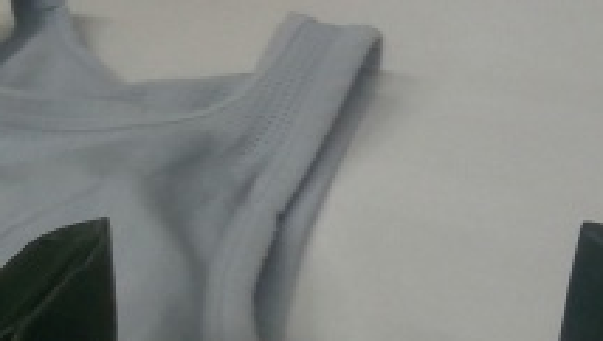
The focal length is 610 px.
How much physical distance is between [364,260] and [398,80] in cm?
10.5

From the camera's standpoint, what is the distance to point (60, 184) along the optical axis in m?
0.238

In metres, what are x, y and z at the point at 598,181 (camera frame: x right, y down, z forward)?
(0.109, 0.005, 0.230)

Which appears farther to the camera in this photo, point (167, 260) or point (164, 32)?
point (164, 32)

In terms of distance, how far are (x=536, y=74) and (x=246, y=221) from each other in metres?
0.149

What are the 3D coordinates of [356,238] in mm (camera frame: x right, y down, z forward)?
(20, 25, 220)

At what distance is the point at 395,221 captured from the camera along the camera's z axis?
0.224 metres

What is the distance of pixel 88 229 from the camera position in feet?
0.299

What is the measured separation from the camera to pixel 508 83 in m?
0.277

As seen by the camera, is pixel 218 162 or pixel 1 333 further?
pixel 218 162

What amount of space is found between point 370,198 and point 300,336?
6.5 cm

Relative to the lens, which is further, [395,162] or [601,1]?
[601,1]

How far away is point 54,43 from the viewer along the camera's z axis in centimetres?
31.8

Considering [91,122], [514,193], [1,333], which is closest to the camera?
[1,333]

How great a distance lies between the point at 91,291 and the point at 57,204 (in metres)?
0.158

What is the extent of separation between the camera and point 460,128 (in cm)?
25.8

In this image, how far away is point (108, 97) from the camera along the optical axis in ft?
0.935

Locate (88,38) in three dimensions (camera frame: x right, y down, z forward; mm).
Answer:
(-117, -72, 340)

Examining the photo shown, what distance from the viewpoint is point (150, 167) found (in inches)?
9.46

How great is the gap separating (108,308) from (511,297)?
0.145 m

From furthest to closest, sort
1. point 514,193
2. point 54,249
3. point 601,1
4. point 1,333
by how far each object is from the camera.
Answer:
point 601,1 > point 514,193 > point 54,249 > point 1,333

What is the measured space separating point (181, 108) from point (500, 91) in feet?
0.462

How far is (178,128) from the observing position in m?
0.263
